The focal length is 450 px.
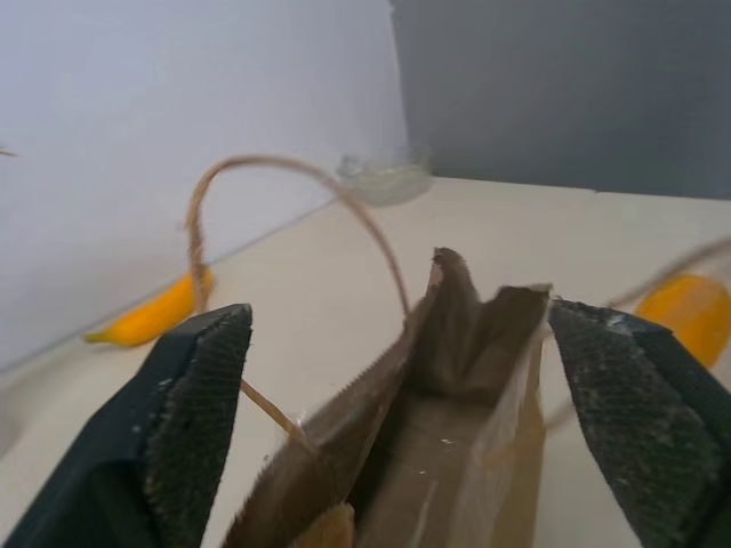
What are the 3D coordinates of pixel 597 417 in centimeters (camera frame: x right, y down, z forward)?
(4.3, 2.6, 8.2)

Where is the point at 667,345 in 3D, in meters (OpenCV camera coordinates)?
(0.049, 0.011, 0.073)

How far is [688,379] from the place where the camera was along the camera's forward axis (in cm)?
6.6

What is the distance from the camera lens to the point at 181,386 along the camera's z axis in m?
0.067

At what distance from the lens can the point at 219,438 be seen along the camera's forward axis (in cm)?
7.9

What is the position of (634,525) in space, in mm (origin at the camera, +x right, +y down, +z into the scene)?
(44, 41, 73)

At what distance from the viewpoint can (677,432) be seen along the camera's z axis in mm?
64

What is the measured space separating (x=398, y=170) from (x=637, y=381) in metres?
0.706

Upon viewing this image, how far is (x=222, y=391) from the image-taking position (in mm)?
82

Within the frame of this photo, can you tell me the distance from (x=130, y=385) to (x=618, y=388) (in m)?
0.079

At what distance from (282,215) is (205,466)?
67.8cm

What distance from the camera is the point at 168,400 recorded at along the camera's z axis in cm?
6.4

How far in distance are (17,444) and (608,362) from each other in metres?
0.476

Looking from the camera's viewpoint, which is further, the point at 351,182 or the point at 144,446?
the point at 351,182

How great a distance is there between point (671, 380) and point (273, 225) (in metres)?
0.687

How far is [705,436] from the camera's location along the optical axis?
0.060 m

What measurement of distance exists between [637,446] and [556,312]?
0.111 ft

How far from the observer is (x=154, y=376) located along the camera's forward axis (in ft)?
0.224

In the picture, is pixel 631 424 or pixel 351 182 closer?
pixel 631 424

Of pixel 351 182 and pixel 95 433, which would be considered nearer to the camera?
pixel 95 433

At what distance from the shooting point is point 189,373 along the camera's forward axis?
69 millimetres
